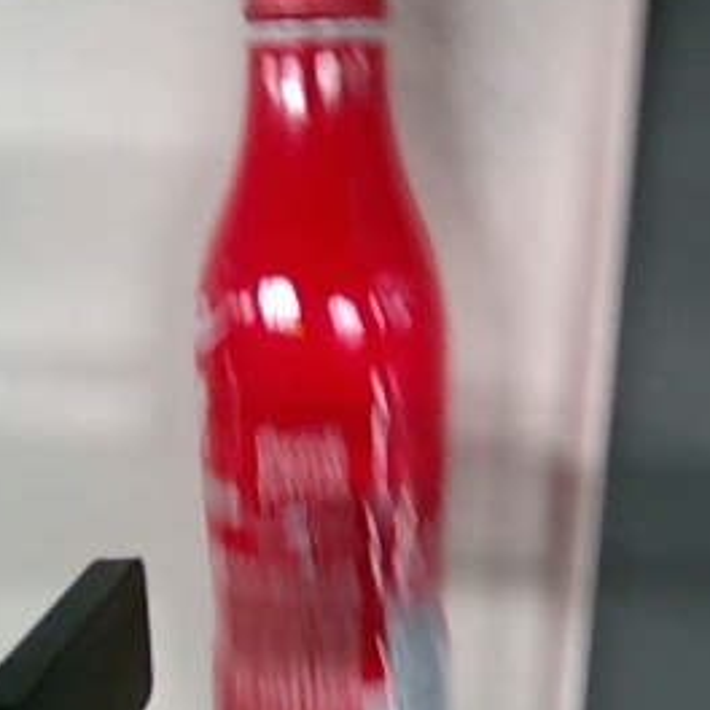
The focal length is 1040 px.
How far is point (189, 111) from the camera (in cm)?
24.1
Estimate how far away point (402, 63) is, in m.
0.24
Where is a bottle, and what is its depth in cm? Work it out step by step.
Pixel: (318, 407)
Edges: (205, 384), (447, 384)
Apparent size = 447 - 205 = 242 px
Physical size ≈ 4.7 cm
Depth = focal length × physical size / apparent size = 1040 × 4.7 / 242 = 20.2 cm
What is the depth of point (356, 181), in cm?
20.0
